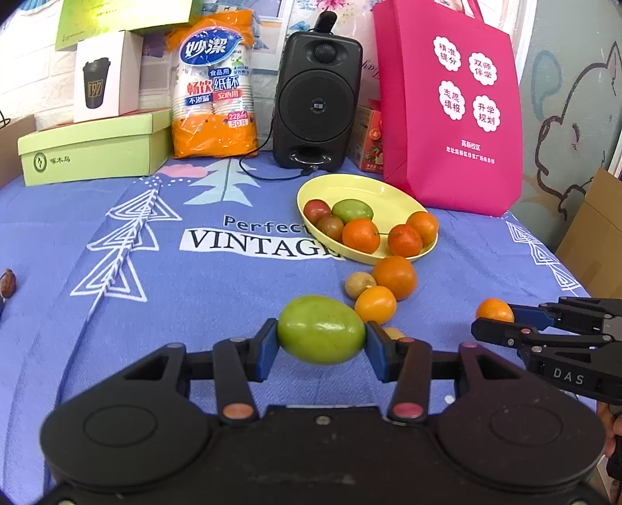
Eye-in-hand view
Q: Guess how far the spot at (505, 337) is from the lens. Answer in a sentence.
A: The picture puts the spot at (505, 337) at a depth of 17.0 cm.
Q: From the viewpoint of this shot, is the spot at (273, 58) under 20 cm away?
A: no
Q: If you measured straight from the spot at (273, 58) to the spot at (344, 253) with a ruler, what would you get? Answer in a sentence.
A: Measured point to point, the spot at (273, 58) and the spot at (344, 253) are 41.4 cm apart.
